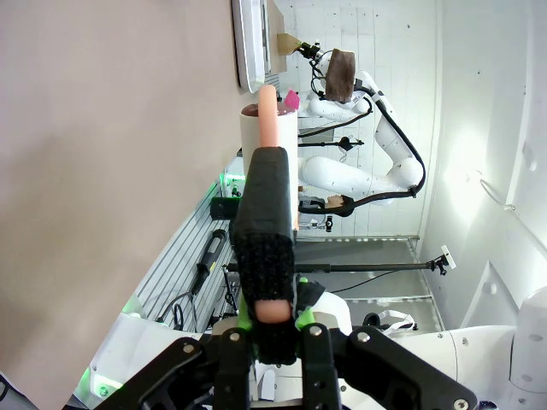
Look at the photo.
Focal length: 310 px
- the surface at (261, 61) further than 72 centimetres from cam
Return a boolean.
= true
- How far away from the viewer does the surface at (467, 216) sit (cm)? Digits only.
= 302.2
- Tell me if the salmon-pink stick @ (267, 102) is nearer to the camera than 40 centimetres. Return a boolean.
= true
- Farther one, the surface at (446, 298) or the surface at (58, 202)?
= surface at (446, 298)
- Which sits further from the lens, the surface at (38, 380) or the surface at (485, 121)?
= surface at (485, 121)
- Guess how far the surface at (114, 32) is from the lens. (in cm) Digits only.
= 24.9
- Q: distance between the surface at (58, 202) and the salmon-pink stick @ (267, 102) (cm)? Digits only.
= 18.4
